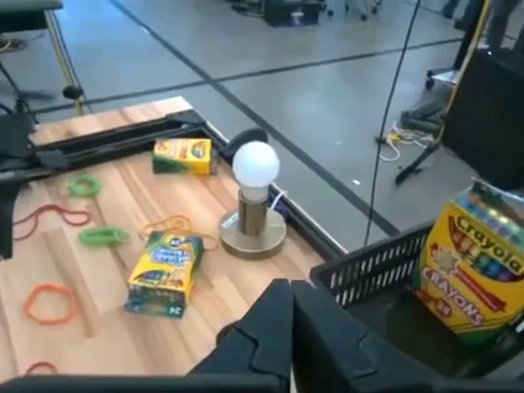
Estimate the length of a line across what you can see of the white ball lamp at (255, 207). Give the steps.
Real size ≈ 15.5 cm
Edge pixels: (248, 257), (266, 144)
Apparent size = sqrt((266 - 248)^2 + (257 - 144)^2) = 114 px
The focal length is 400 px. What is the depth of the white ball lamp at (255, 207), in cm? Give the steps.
Depth = focal length * real size / apparent size = 400 * 15.5 / 114 = 54.4 cm
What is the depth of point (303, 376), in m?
0.088
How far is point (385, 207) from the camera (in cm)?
204.0
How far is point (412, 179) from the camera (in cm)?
224.2
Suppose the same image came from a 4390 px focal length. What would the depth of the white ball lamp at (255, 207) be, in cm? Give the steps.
Depth = focal length * real size / apparent size = 4390 * 15.5 / 114 = 596.9 cm
